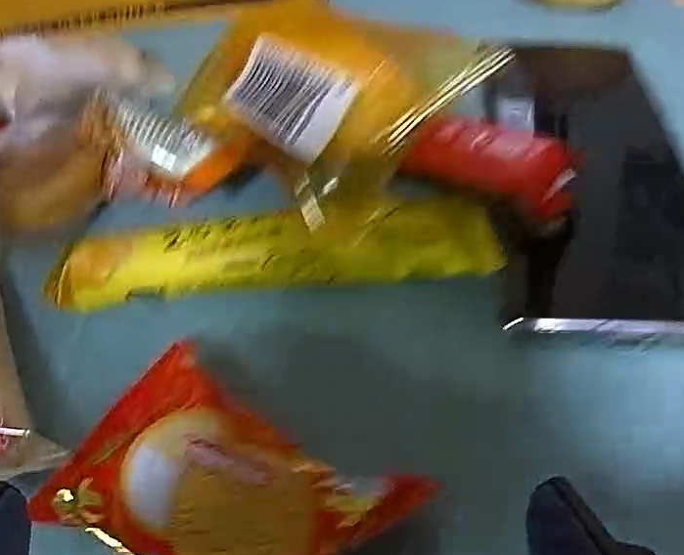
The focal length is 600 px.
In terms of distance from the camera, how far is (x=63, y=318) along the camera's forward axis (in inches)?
7.48

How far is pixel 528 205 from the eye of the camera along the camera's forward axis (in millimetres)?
168

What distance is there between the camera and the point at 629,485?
0.131 meters

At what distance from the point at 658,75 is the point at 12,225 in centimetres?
28.1

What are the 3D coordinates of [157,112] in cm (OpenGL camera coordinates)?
(-6.0, 5.5, -18.8)

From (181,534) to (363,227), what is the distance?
98 mm

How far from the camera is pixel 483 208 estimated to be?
7.00 inches

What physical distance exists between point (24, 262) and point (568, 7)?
0.952 ft

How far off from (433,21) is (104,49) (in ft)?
0.530

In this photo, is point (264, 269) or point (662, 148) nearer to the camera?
point (264, 269)

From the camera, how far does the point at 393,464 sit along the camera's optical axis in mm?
143

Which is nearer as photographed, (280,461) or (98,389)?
(280,461)

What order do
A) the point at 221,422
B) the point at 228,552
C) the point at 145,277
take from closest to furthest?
the point at 228,552
the point at 221,422
the point at 145,277

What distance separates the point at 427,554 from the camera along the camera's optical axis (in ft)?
0.419

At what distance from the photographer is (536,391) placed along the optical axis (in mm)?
151

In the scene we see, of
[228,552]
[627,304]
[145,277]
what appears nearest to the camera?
[228,552]

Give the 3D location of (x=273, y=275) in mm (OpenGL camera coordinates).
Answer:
(-20, 1, -174)

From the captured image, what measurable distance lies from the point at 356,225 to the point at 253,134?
0.135 ft

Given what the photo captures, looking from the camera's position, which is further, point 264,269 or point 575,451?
point 264,269

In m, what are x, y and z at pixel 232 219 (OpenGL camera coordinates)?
(-0.033, 0.018, -0.180)

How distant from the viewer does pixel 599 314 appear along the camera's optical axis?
0.153 metres

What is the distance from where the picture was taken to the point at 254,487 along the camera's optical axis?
11.9cm

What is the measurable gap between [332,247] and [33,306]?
0.363ft
